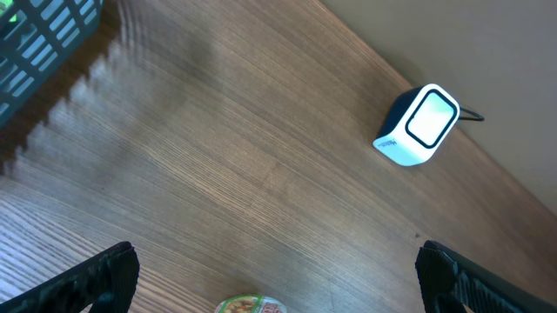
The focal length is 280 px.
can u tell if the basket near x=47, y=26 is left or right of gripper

left

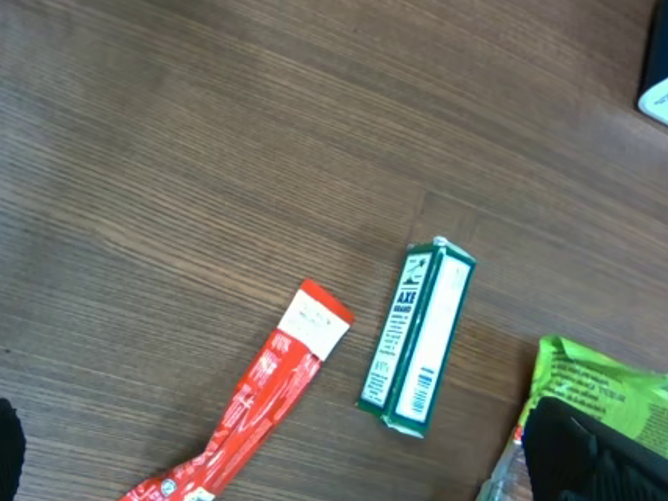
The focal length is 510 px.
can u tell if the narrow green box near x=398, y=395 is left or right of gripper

right

